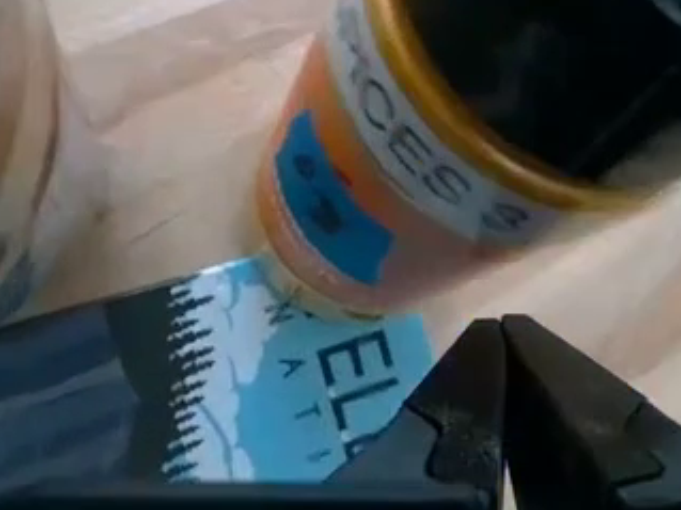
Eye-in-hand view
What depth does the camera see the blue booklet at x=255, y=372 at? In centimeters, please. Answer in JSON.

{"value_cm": 14.6}

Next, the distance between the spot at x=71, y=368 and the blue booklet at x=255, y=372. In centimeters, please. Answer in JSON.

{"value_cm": 3.4}

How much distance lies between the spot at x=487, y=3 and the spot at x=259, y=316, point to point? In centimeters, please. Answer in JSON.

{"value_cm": 10.1}

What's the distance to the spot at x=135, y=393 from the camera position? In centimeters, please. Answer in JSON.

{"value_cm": 14.1}

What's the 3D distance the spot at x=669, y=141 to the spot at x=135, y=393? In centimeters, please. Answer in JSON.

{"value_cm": 11.4}

